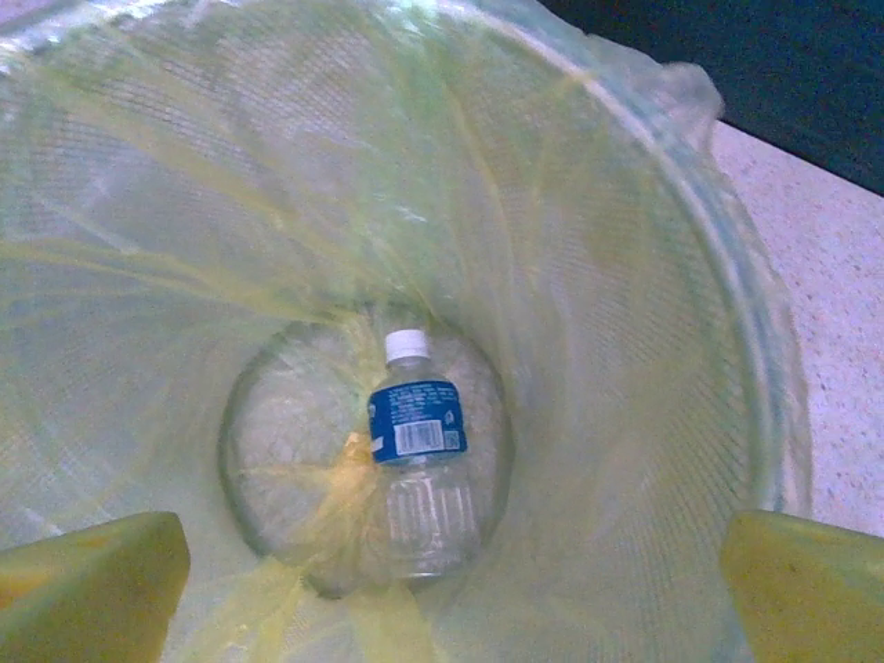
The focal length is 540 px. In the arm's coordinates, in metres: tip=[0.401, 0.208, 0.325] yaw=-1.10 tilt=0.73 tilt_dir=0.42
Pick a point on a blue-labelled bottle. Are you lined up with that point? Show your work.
Blue-labelled bottle: at (417, 463)
Spot straight below the gripper: (432, 502)
Gap right in the image ≈ -0.009 m
Gap up in the image ≈ 0.024 m
Image right, in the arm's axes = (cos(yaw), sin(yaw)) = (cos(-1.10), sin(-1.10)) = (0.454, -0.891)
Image up, in the arm's axes = (-sin(yaw), cos(yaw)) = (0.891, 0.454)
Move = gap right × image right + gap up × image up = -0.009 × (0.454, -0.891) + 0.024 × (0.891, 0.454) = (0.017, 0.019) m
Target = tip + move = (0.401, 0.208) + (0.017, 0.019) = (0.418, 0.227) m
Distance to move = √(0.017² + 0.019²) = 0.025 m
Lined up (within 0.02 m)? 0.025 ≥ 0.02, so no
